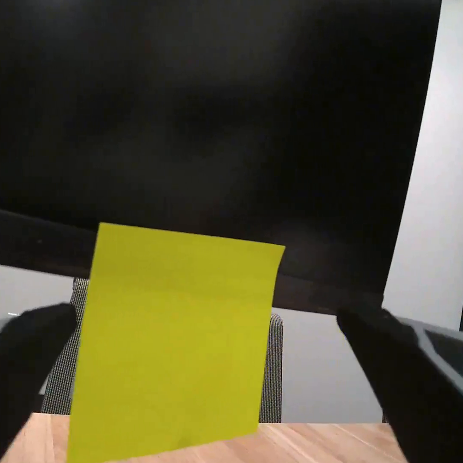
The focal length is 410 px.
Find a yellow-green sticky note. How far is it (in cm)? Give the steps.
Pixel: (176, 310)
Edges: (160, 451), (190, 234)
Size in pixels = sqrt((190 - 160)**2 + (451 - 234)**2) = 219 px
Actual size ~ 7.4 cm
Distance from the camera = focal length * actual size / size in pixels = 410 * 7.4 / 219 = 13.9 cm
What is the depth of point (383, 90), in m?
0.195
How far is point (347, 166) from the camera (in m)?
0.183
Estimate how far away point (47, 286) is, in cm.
210.9
